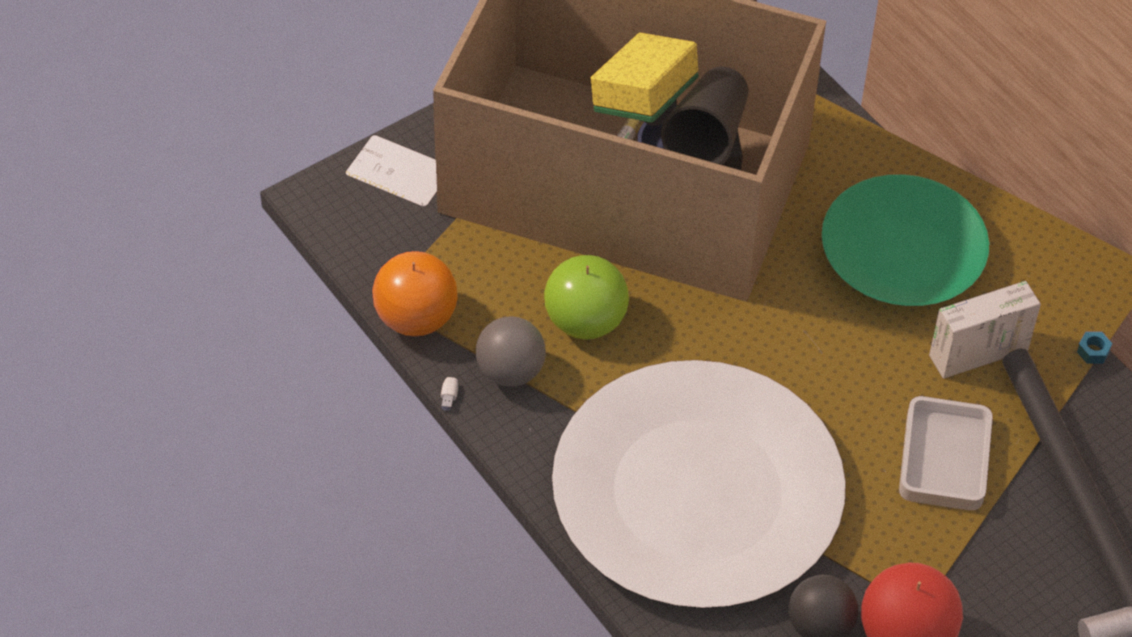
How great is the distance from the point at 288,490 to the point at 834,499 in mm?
1075

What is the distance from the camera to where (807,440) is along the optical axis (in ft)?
7.308

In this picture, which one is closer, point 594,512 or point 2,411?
point 594,512

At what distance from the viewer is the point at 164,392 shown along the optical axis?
318.6cm

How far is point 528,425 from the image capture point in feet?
7.393

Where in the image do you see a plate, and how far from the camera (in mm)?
(699, 483), 2212 mm

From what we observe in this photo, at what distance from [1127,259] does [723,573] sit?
0.517m

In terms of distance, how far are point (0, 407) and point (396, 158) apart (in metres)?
0.949

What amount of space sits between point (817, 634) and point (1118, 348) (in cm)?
83.1

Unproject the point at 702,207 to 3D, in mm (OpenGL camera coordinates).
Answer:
(119, 97, -2250)

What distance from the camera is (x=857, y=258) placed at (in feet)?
7.745

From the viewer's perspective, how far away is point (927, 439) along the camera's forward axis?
2245 mm

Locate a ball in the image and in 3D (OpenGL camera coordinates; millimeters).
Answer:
[823,607], at (208, -234, -2088)

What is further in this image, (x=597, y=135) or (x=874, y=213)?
(x=874, y=213)

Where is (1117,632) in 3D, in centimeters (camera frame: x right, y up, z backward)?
(45.1, -25.7, -211.1)

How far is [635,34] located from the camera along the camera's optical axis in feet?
7.880

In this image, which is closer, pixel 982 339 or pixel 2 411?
pixel 982 339

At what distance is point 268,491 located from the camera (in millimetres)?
3102

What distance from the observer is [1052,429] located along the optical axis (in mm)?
2227
